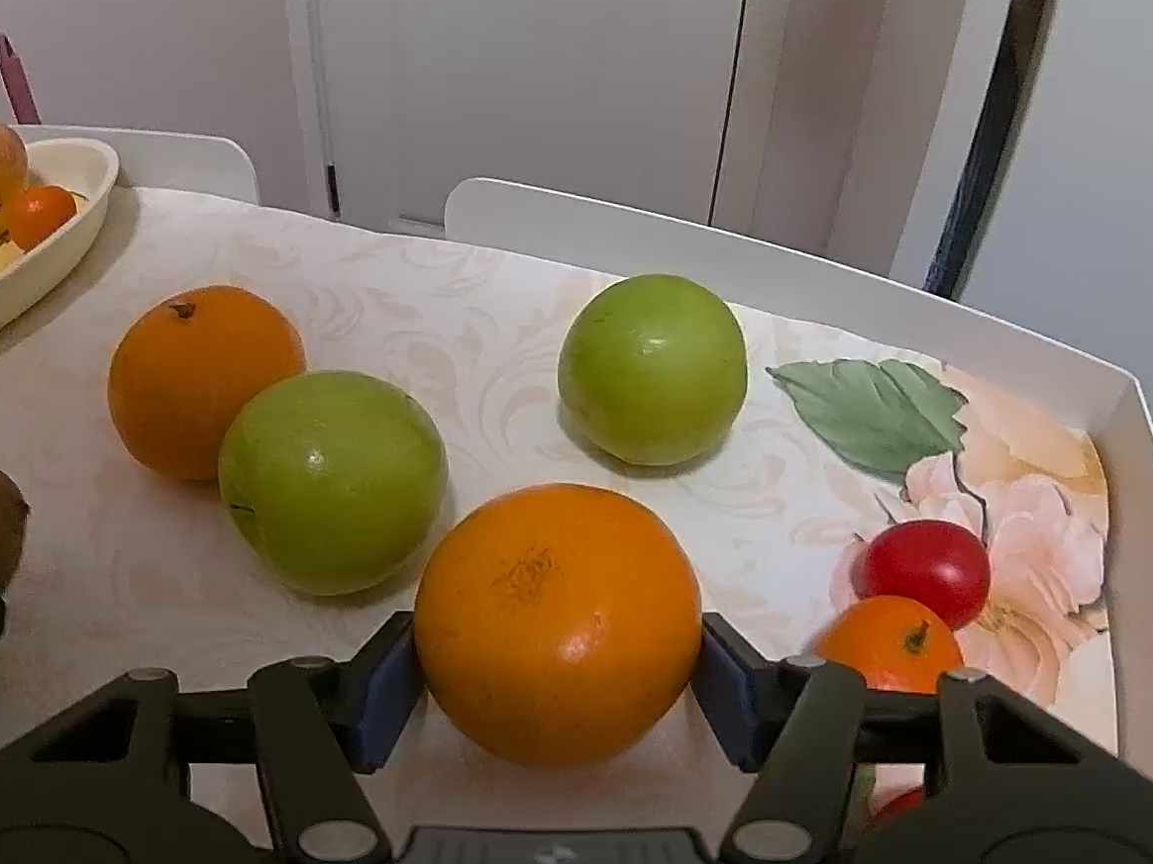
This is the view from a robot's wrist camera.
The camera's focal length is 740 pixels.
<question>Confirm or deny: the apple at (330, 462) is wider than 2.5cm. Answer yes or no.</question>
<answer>Yes</answer>
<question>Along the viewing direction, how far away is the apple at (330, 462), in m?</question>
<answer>Close to 0.154m.</answer>
